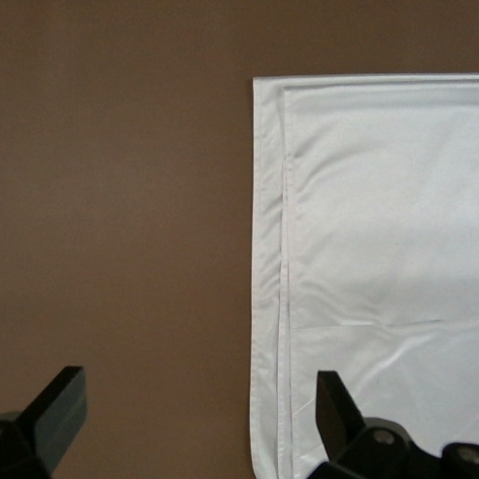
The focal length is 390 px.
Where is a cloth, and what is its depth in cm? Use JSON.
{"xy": [400, 202], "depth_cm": 57.8}
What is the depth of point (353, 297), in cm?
59.1
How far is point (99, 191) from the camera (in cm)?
58.9
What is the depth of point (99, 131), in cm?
58.3
